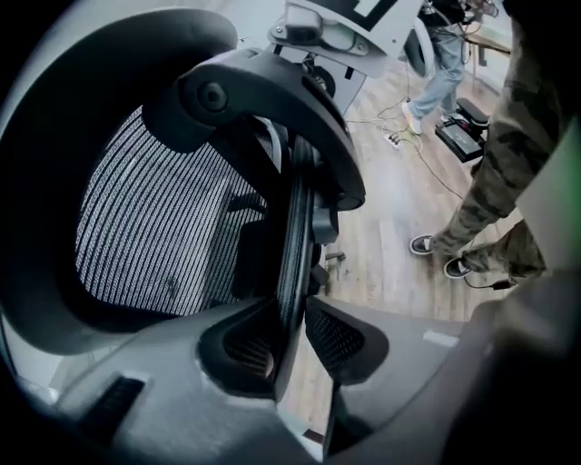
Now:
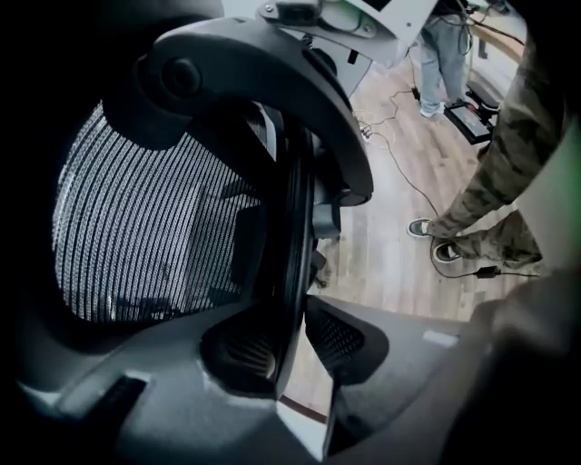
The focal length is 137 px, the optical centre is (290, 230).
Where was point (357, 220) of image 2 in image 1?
[399, 226]
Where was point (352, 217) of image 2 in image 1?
[393, 223]
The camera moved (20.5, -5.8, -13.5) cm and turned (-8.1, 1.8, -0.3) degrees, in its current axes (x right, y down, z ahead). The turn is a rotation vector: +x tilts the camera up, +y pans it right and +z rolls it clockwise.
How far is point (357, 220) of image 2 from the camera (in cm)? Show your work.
In image 1: (399, 226)
Lens distortion: too large to triangulate
Estimated depth ≈ 87.3 cm
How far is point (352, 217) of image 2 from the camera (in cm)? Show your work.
In image 1: (393, 223)
Lens distortion: too large to triangulate
Estimated depth ≈ 89.4 cm
